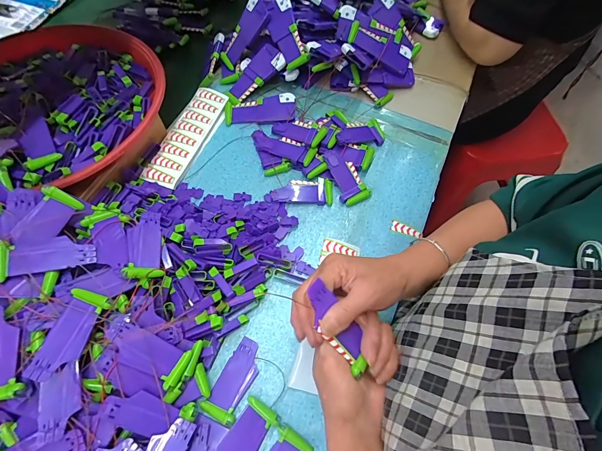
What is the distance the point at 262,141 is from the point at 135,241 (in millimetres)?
245

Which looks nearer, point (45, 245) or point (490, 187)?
point (45, 245)

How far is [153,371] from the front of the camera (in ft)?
1.141

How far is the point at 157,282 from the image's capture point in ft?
1.250

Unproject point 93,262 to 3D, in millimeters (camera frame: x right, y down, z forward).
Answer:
(-234, 41, 367)

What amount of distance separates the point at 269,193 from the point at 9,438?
0.395m

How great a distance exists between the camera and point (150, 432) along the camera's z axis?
0.334 meters

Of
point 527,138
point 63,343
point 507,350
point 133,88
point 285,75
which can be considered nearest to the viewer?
point 507,350

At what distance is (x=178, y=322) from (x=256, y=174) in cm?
24.5

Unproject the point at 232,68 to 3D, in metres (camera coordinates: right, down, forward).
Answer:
(-0.124, -0.286, 0.594)

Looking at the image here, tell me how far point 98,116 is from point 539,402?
0.543 meters

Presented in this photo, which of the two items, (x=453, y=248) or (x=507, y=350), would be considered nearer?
(x=507, y=350)

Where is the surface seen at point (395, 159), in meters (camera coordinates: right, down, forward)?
(0.152, -0.106, 0.525)

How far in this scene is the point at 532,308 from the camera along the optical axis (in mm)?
234

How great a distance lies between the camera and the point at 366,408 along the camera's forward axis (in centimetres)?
28.7

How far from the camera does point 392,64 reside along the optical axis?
570 millimetres

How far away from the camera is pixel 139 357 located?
34.7 centimetres

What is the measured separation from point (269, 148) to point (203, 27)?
353 mm

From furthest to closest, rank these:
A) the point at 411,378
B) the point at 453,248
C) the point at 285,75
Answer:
the point at 285,75, the point at 453,248, the point at 411,378

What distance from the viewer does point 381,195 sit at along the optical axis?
0.500m

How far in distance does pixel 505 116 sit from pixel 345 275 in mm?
736

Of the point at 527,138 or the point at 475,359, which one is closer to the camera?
the point at 475,359

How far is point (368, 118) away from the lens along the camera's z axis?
1.867 ft
